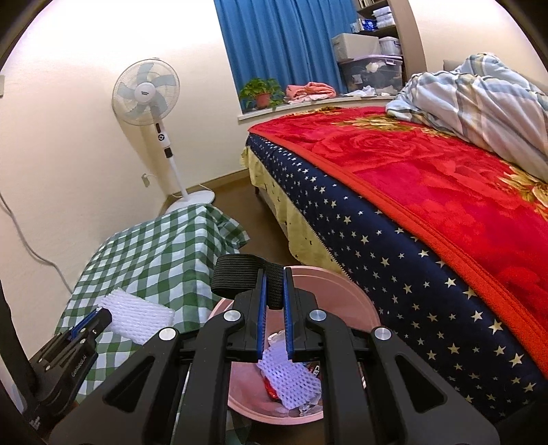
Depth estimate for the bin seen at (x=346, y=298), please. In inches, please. 12 in.
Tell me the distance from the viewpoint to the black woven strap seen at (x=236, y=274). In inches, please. 5 in.
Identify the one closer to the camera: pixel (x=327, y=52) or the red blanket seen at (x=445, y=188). The red blanket seen at (x=445, y=188).
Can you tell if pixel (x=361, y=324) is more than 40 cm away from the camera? No.
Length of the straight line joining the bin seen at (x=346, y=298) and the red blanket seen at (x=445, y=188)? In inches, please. 9 in.
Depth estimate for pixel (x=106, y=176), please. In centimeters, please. 75 cm.
